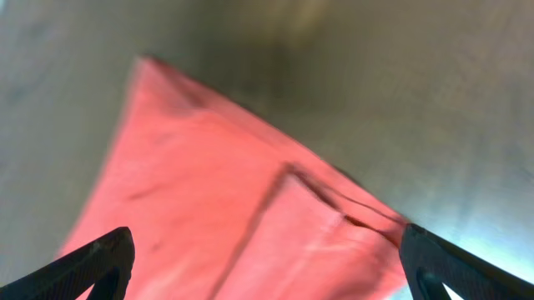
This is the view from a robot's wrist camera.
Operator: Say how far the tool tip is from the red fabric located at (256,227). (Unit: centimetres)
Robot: The red fabric located at (256,227) is 13.5 cm away.
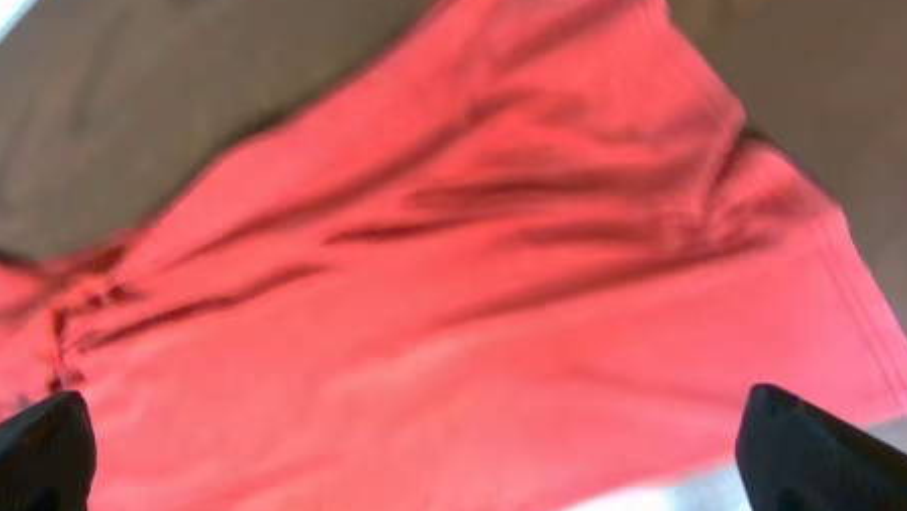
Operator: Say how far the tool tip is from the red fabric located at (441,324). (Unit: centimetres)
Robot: The red fabric located at (441,324) is 35.3 cm away.
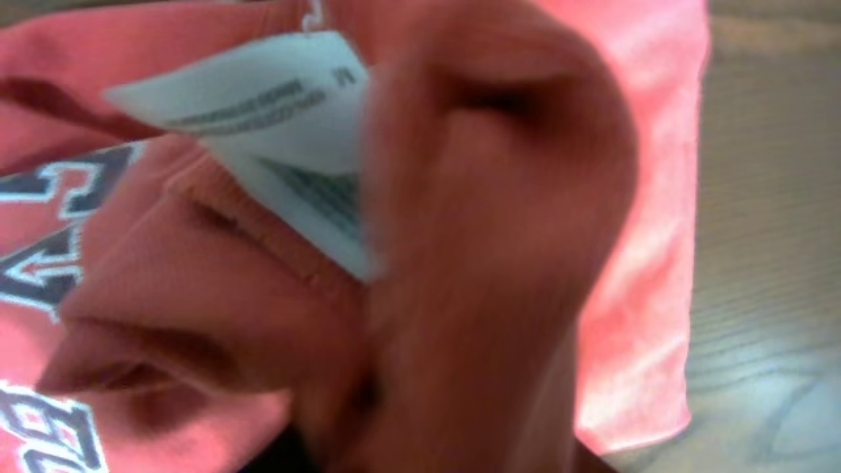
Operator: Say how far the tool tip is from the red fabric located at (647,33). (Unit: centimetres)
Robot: The red fabric located at (647,33) is 16.9 cm away.
